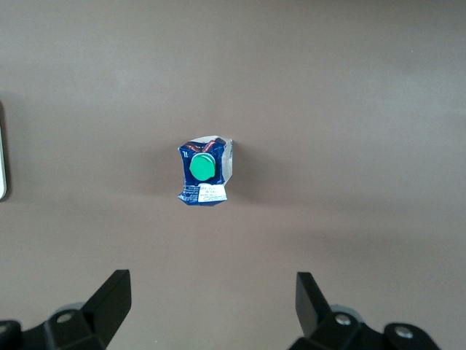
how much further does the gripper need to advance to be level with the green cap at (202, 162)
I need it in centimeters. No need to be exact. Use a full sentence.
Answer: In the gripper's forward direction, the gap from the tips to the green cap at (202, 162) measures 19 cm.
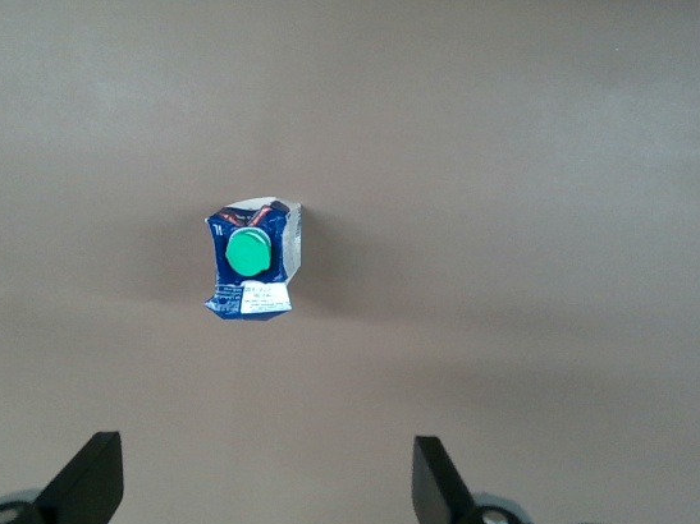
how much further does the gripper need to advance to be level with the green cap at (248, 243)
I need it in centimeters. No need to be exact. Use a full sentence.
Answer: In the gripper's forward direction, the gap from the tips to the green cap at (248, 243) measures 19 cm.
